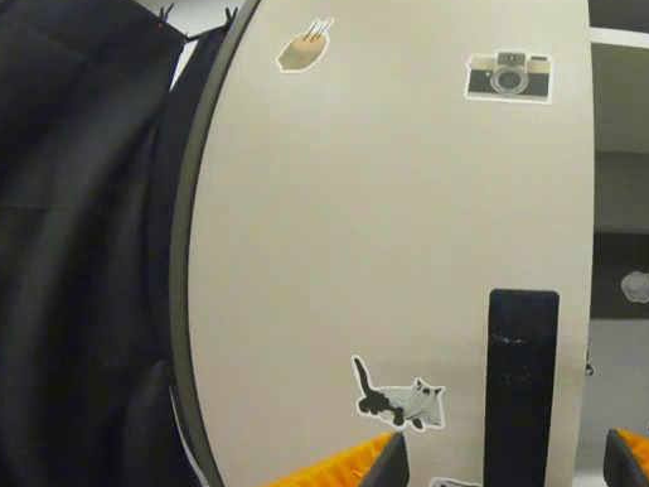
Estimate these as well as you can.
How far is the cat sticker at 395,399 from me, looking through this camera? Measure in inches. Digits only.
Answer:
7.9
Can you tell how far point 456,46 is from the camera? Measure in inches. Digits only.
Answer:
7.8
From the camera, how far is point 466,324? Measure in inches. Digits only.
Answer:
7.2
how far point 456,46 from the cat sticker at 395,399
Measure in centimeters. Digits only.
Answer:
22.6
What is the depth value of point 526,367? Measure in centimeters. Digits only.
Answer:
13.9
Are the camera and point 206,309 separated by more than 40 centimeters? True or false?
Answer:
false
